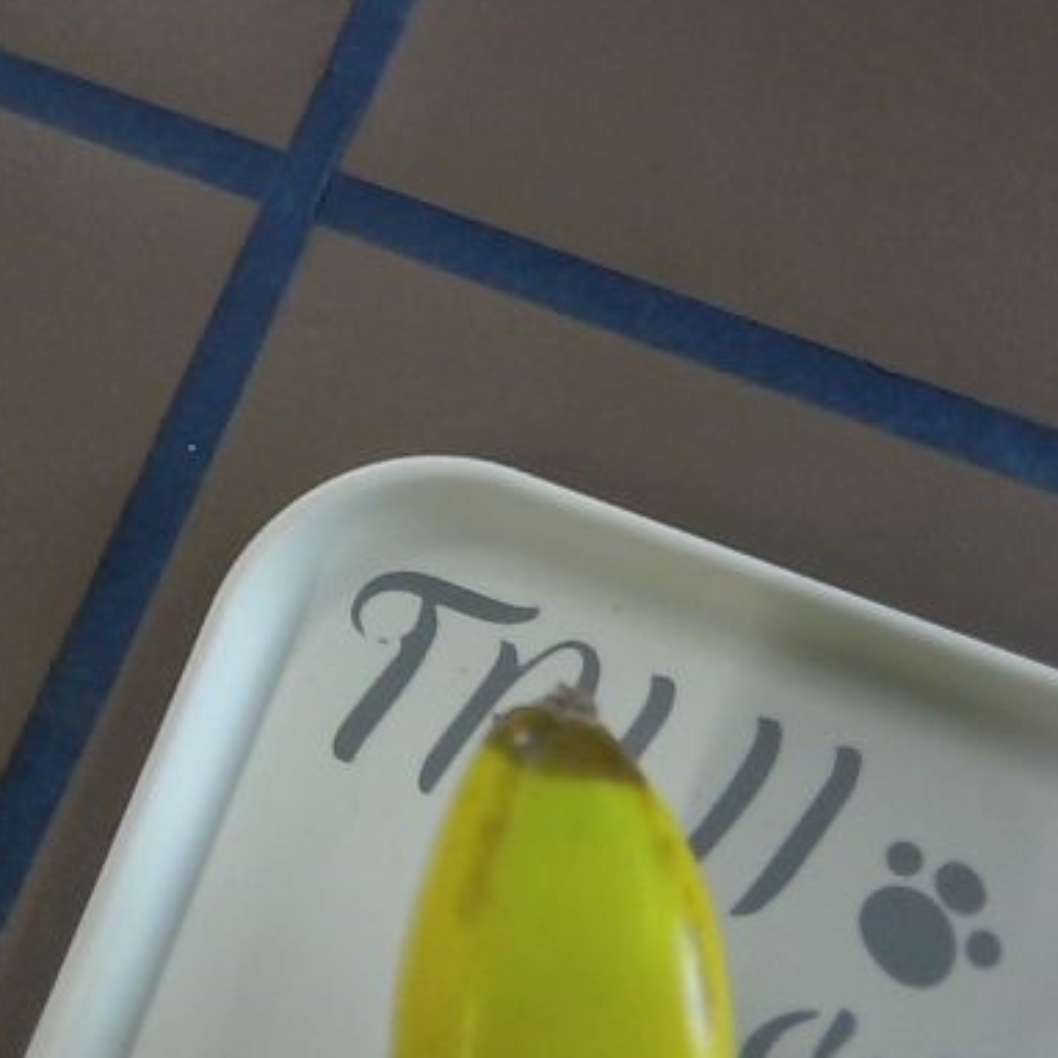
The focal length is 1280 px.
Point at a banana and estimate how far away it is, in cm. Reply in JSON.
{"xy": [562, 1004], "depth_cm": 12.1}
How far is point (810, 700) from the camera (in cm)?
19.0
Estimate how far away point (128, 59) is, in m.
0.219
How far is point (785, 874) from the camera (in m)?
0.185
